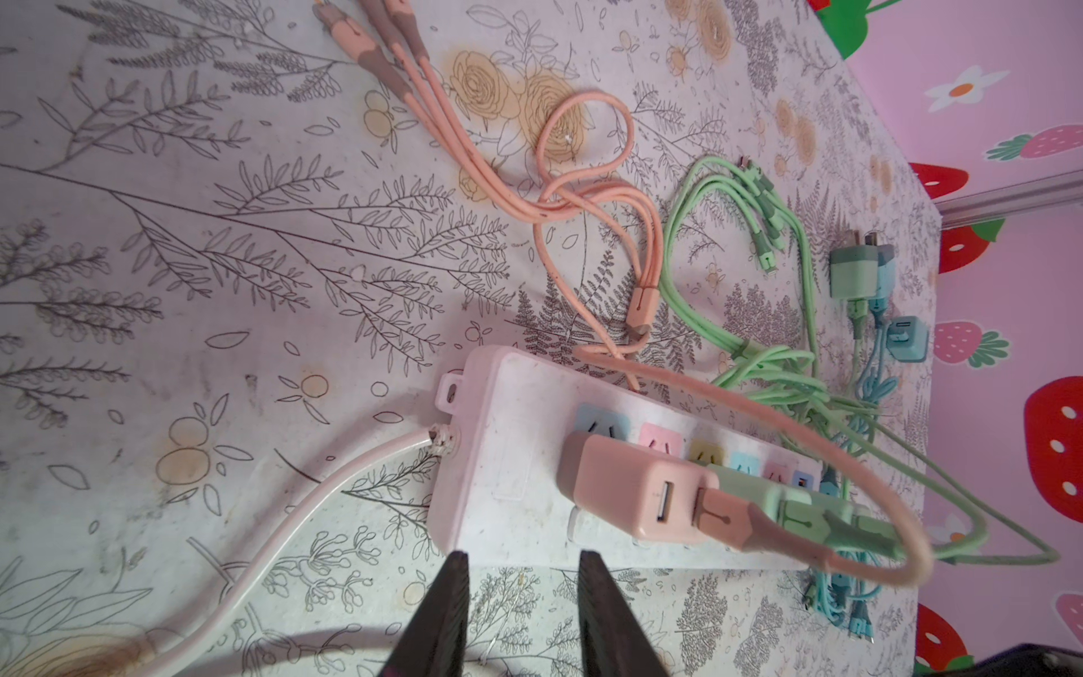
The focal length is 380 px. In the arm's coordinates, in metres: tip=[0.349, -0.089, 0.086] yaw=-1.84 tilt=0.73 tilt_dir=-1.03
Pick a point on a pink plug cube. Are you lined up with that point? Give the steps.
Pink plug cube: at (632, 486)
Going straight down, the gripper lands at: (446, 510)
Error right in the image ~ 0.047 m
Error up in the image ~ 0.012 m
Image right, in the arm's axes = (cos(yaw), sin(yaw)) = (cos(-1.84), sin(-1.84)) = (-0.266, -0.964)
Image up, in the arm's axes = (-sin(yaw), cos(yaw)) = (0.964, -0.266)
Move = error right * image right + error up * image up = 0.047 * (-0.266, -0.964) + 0.012 * (0.964, -0.266) = (-0.001, -0.049) m
Goal = tip + move = (0.349, -0.089) + (-0.001, -0.049) = (0.348, -0.138) m
Length of the move = sqrt((-0.001)**2 + (-0.049)**2) = 0.049 m
Lined up (within 0.02 m)? 0.049 >= 0.02, so no
